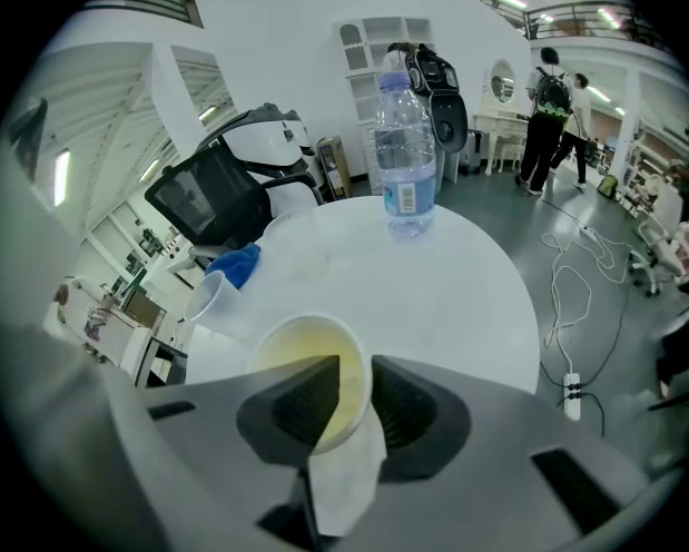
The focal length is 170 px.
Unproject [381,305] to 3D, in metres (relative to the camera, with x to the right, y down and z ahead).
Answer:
(0.039, 0.032, 0.174)

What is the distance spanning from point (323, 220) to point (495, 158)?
102.77 inches

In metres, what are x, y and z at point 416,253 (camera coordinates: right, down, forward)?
(0.093, -0.029, 0.202)

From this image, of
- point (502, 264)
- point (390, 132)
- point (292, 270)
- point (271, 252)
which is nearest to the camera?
point (390, 132)

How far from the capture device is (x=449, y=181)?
1555mm

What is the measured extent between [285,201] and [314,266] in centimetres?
87.0

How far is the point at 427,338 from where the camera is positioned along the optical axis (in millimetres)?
138

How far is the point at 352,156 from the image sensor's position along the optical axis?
1.816m

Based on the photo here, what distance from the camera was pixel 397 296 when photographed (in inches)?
6.86

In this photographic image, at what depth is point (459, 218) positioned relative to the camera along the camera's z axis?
21.7 cm

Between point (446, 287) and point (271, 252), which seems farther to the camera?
point (271, 252)

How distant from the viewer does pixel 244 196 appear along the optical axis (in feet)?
2.429

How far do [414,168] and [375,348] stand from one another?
187mm

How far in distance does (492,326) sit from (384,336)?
0.105 meters

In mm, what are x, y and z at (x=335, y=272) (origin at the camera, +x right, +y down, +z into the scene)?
(-12, -5, 224)

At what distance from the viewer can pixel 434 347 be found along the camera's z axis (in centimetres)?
13.1

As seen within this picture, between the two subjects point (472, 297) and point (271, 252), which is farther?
point (271, 252)

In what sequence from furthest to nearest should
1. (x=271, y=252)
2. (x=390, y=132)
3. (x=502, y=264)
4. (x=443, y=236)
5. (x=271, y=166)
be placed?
(x=271, y=166)
(x=271, y=252)
(x=443, y=236)
(x=502, y=264)
(x=390, y=132)

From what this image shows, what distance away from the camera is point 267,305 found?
0.224 meters

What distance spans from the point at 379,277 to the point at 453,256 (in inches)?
3.83

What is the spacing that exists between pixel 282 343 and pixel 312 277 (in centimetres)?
12.7

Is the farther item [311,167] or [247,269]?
[311,167]

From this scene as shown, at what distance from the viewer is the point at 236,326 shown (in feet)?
0.667
